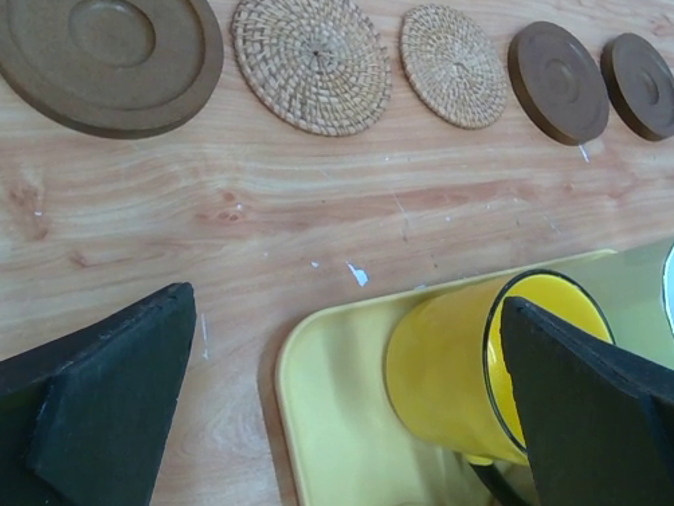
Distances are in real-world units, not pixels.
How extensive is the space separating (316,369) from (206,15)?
0.652ft

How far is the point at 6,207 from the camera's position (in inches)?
8.85

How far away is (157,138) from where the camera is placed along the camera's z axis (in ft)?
0.864

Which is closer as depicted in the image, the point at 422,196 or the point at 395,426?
the point at 395,426

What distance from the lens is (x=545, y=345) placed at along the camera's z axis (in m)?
0.114

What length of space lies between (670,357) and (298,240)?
190mm

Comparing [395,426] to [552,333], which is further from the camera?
[395,426]

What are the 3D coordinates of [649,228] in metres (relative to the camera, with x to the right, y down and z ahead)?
(0.272, -0.021, 0.447)

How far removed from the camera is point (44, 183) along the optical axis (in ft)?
0.768

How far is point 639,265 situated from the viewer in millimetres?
257

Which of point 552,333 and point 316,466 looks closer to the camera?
point 552,333

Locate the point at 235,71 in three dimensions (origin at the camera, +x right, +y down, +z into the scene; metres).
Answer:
(-0.057, -0.102, 0.293)

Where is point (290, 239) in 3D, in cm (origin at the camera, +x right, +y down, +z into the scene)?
(-2.5, -0.7, 28.4)

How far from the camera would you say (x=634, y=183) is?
1.491 feet

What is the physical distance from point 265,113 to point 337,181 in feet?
0.186

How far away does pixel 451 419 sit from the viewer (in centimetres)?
24.2

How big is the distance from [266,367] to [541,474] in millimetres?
167

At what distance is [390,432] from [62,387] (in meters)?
0.224

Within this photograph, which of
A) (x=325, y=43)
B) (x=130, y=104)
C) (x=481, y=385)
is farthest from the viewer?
(x=325, y=43)

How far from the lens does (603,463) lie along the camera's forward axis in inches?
3.46

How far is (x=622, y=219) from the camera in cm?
43.2

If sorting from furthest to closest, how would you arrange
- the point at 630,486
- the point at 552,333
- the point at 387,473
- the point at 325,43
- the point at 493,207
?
the point at 493,207 > the point at 325,43 > the point at 387,473 > the point at 552,333 > the point at 630,486

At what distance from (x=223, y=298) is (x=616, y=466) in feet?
0.667
